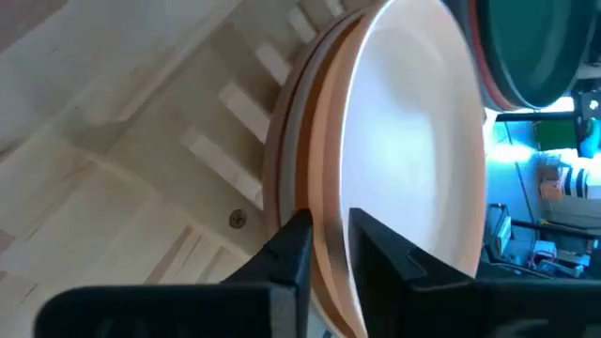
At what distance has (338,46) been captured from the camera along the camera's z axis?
0.389 feet

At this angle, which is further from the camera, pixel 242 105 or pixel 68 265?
pixel 68 265

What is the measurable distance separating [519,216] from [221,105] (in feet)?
13.40

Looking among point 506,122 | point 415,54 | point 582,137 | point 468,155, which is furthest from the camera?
point 506,122

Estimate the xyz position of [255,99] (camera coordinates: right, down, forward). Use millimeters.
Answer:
(-22, -31, 136)

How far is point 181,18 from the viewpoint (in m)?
0.27

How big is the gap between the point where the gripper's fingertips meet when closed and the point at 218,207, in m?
0.05

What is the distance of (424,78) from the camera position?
0.632ft

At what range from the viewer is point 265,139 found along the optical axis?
0.14m

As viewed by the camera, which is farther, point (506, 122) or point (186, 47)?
point (506, 122)

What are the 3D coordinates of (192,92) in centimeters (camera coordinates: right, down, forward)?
(-4.4, -3.0, 11.7)

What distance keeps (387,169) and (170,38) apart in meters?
0.22

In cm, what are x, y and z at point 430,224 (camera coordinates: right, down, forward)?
(8.9, 4.0, 21.7)

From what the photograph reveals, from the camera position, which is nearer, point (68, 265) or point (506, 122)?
point (68, 265)

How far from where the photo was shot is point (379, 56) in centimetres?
16.2

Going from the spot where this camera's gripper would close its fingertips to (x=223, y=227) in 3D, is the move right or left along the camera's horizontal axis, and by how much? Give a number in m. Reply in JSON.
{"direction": "left", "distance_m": 0.046}

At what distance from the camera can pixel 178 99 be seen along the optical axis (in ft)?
0.37

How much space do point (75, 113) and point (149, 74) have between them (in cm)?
6.4

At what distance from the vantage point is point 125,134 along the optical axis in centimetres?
10.3

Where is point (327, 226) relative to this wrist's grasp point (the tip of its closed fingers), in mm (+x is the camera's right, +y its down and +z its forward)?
(-3, 1, -5)

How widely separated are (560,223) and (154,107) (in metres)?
4.66

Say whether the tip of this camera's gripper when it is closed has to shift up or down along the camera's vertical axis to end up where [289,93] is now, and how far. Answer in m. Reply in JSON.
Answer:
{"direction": "up", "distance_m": 0.050}

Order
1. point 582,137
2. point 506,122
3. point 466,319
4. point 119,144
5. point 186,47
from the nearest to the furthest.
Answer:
point 466,319 < point 119,144 < point 186,47 < point 582,137 < point 506,122

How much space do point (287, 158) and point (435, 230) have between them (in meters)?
0.15

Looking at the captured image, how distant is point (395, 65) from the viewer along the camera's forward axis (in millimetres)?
173

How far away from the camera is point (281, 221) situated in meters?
0.12

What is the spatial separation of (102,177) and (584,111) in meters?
2.73
